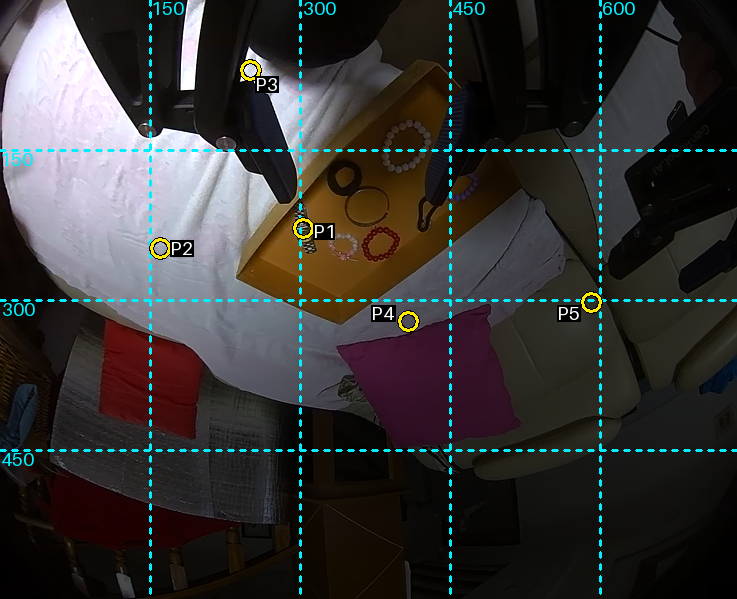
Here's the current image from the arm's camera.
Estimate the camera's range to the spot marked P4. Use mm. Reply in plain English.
It's roughly 636 millimeters from the lens.

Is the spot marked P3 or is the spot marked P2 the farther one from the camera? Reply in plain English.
It would be the spot marked P2.

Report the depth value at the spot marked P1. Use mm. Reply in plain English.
Approximately 385 millimeters.

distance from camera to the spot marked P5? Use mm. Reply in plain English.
The camera is 534 millimeters from the spot marked P5.

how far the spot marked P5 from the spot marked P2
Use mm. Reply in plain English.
Best guess: 926 millimeters.

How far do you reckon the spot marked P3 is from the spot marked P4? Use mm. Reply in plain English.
Straight line: 568 millimeters.

